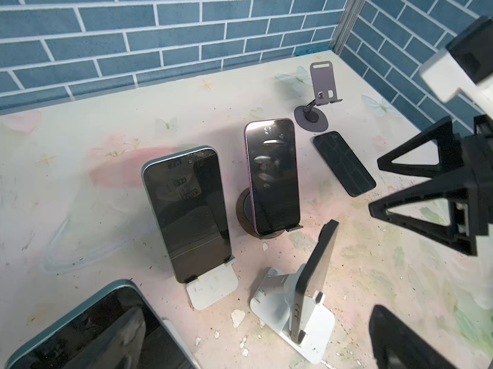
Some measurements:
Question: If the photo were rotated a quarter turn clockwise, would the black phone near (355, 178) end up nearer the top or bottom?
Answer: bottom

Question: If the black phone were knocked straight sideways toward the farther of the photo's left and right edges, which edge would it head for, left or right?
Answer: left

